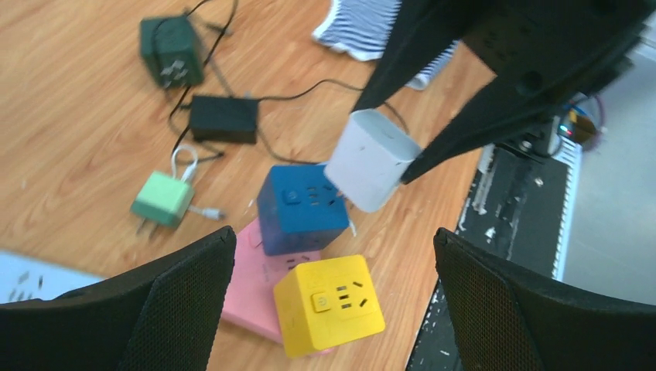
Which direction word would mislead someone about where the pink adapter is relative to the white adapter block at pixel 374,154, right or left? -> right
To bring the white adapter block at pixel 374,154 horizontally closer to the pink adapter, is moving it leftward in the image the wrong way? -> no
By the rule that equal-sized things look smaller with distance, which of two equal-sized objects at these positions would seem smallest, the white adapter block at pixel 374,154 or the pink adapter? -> the pink adapter
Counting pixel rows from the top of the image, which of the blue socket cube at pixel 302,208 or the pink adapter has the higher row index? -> the pink adapter
